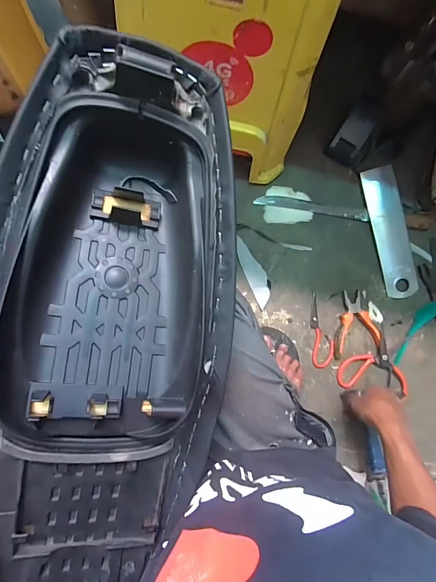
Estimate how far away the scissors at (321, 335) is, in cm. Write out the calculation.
Edges: (314, 293), (317, 369)
Real size across the view ≈ 17.4 cm
Size in the image = √((317 − 314)² + (369 − 293)²) = 76 px
Focal length ≈ 330 px
Depth = focal length × real size / size in the image = 330 × 17.4 / 76 = 75.6 cm
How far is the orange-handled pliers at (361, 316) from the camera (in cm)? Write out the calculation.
Edges: (342, 292), (342, 355)
Real size across the view ≈ 14.6 cm
Size in the image = 355 − 292 = 63 px
Depth = focal length × real size / size in the image = 330 × 14.6 / 63 = 76.5 cm
